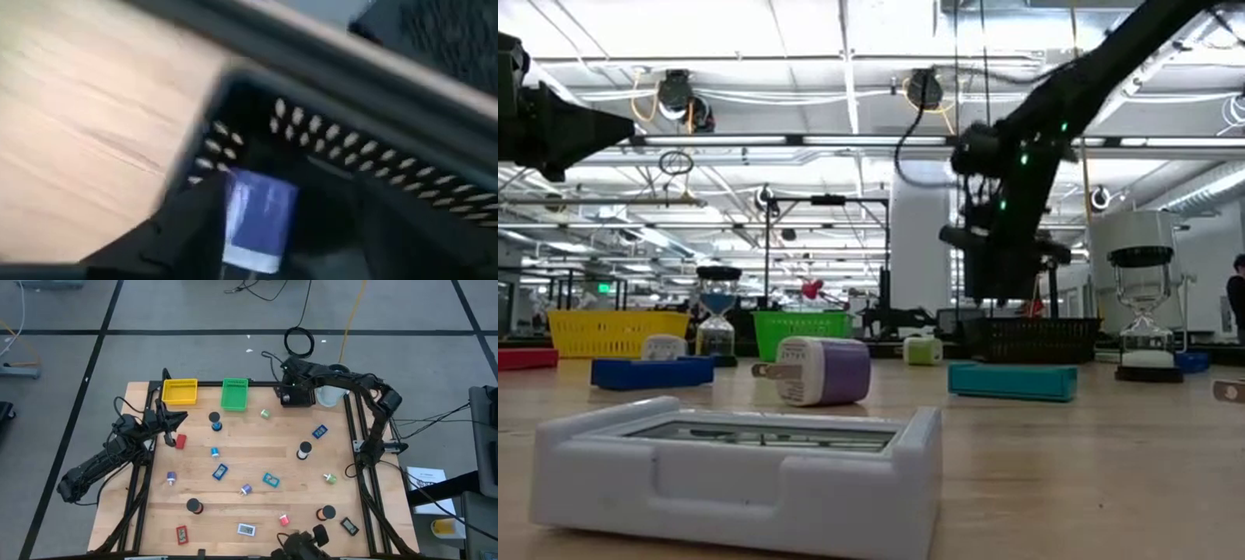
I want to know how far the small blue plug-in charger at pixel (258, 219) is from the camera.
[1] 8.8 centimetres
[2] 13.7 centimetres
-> 2
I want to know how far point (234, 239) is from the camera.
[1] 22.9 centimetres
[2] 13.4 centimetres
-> 2
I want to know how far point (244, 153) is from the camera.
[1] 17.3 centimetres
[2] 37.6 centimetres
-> 1
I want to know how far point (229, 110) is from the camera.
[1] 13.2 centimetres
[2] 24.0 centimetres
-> 1
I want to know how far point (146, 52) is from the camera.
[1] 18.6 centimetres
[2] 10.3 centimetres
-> 1
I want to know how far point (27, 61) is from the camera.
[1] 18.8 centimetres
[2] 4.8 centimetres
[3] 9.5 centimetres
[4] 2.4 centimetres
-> 1
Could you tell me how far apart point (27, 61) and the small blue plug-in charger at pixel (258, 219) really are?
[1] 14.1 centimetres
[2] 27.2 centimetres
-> 1
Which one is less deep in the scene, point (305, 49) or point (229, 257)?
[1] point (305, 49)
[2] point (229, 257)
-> 2
